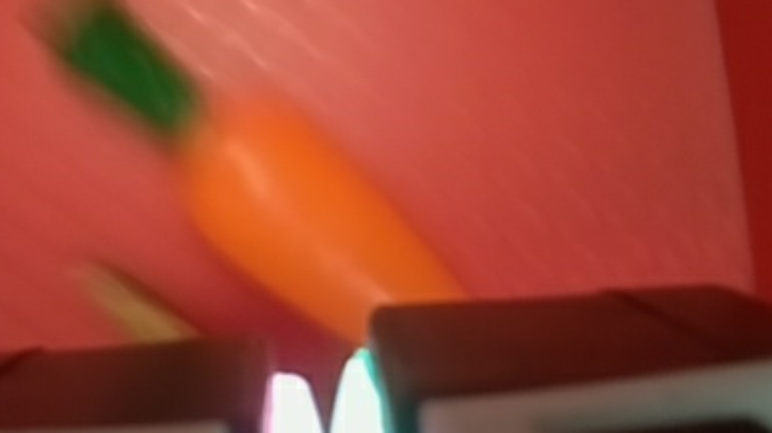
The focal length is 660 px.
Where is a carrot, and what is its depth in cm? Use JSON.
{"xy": [277, 199], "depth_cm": 13.7}
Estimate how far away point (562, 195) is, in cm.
15.2
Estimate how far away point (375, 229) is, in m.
0.141
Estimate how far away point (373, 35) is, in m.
0.150
